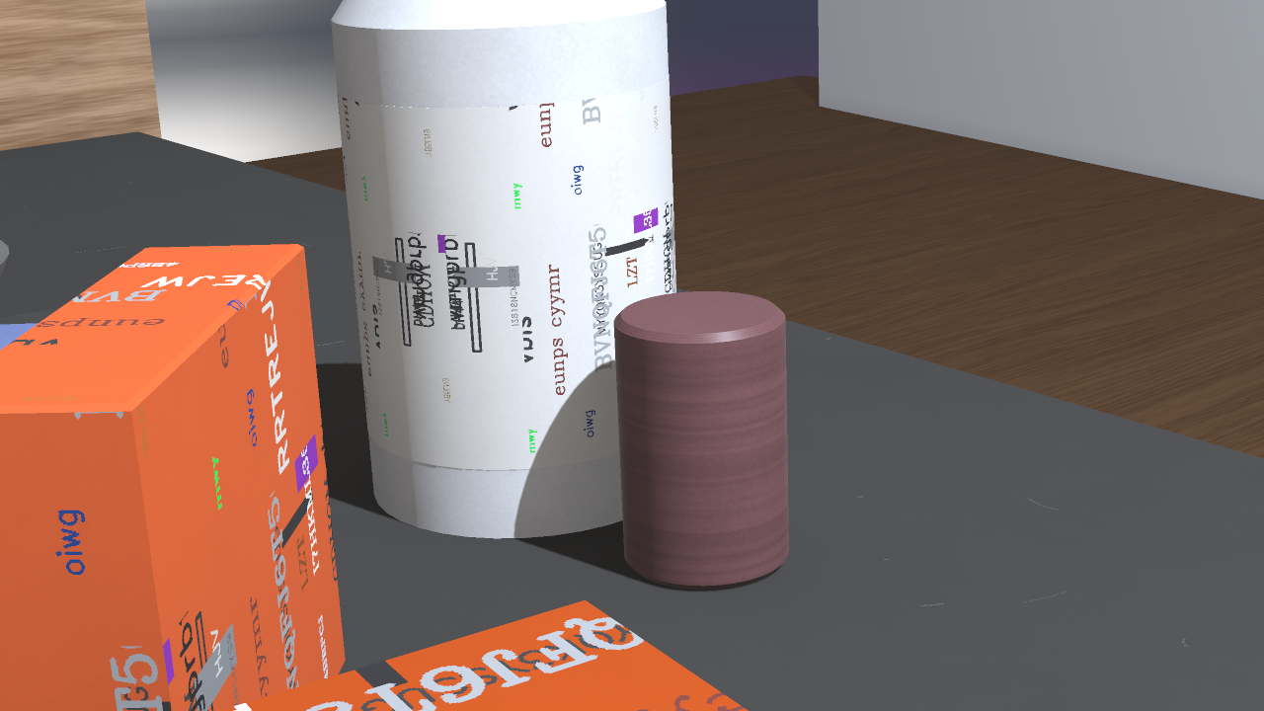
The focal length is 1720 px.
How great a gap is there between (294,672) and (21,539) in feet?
0.230

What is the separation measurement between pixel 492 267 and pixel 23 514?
0.141 m

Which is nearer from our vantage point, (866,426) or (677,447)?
(677,447)

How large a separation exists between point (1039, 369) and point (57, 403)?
2.860 metres

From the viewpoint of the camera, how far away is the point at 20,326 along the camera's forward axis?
30.2 centimetres

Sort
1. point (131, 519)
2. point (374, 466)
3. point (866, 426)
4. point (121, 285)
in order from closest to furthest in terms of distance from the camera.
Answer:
1. point (131, 519)
2. point (121, 285)
3. point (374, 466)
4. point (866, 426)

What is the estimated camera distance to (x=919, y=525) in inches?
13.74

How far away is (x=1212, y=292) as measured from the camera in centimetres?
337.8

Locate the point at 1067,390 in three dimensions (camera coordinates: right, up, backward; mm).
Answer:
(722, -58, -2846)

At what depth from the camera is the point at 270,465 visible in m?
0.257

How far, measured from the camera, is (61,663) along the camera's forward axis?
0.212m

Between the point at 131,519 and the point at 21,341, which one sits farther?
the point at 21,341

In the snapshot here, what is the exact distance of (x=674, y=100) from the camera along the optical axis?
6.025m

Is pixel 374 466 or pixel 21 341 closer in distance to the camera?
pixel 21 341

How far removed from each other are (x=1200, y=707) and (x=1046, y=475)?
0.337 feet

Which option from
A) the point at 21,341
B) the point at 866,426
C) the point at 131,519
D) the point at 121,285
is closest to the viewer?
the point at 131,519

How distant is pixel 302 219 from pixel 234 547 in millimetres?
430

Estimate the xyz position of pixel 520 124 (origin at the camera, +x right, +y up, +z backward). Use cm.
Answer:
(-2.1, 4.4, -32.7)

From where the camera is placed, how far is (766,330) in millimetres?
313

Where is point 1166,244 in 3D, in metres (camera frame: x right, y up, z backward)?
(1.172, 0.243, -3.764)

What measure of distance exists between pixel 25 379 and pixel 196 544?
3.0 centimetres

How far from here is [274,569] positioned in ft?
0.846

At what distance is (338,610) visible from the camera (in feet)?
0.971
